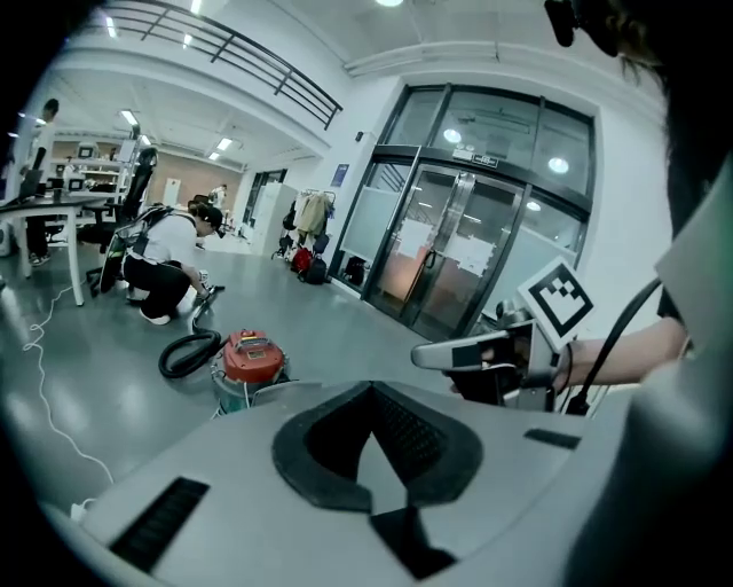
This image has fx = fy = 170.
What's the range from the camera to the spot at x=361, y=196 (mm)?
3002 millimetres
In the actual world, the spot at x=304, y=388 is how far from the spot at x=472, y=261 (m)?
2.332 metres
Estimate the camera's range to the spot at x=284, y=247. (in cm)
313.8 centimetres
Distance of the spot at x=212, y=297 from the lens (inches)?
53.2 inches
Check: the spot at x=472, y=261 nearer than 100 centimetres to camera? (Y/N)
N
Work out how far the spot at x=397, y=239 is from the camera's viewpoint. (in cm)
264.8 centimetres
